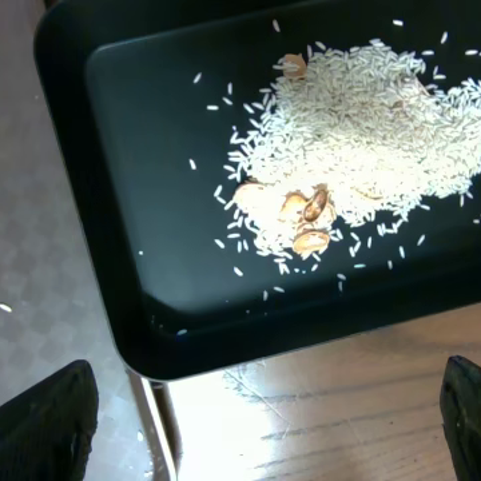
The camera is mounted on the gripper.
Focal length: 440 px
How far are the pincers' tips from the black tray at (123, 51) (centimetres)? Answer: 21 cm
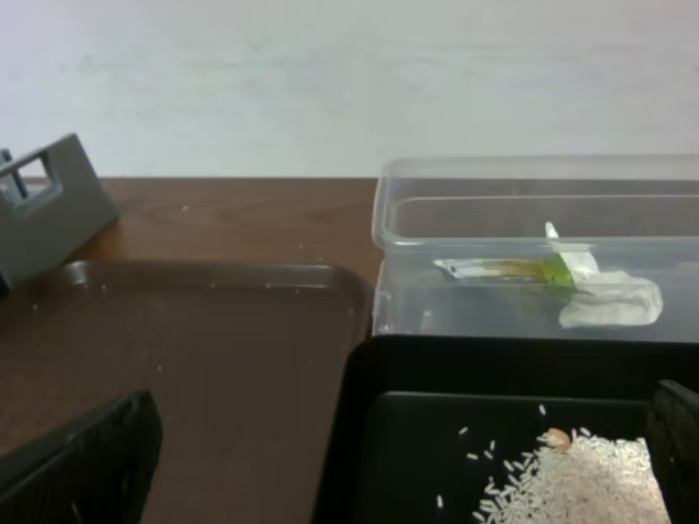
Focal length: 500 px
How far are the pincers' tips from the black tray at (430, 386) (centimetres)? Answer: 23 cm
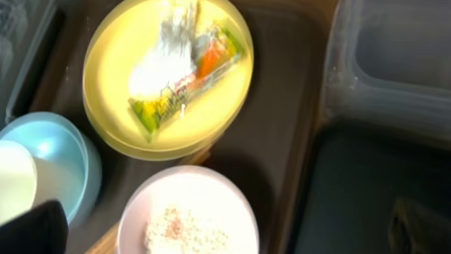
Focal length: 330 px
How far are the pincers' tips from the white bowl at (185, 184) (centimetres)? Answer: 21 cm
